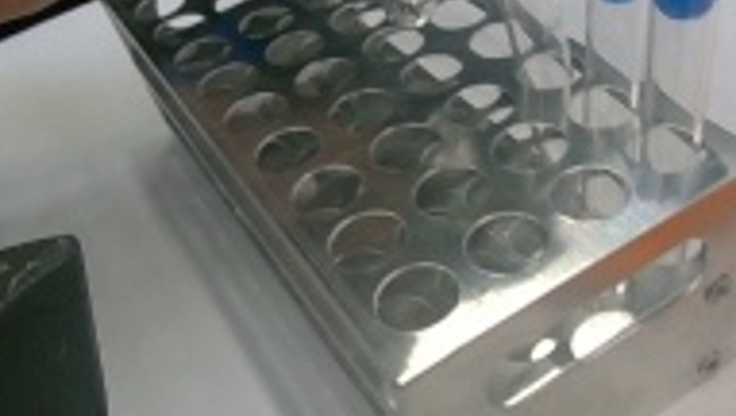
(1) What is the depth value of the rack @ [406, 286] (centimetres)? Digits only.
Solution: 18.1
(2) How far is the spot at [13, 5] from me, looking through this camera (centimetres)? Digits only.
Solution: 26.3
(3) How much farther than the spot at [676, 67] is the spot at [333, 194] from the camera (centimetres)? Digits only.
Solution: 3.1
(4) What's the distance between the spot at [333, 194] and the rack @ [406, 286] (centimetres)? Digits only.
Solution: 4.0
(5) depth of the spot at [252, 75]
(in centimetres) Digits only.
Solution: 26.6
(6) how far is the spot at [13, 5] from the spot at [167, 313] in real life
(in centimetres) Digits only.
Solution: 11.0
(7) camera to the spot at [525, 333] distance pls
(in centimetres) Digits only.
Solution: 17.4
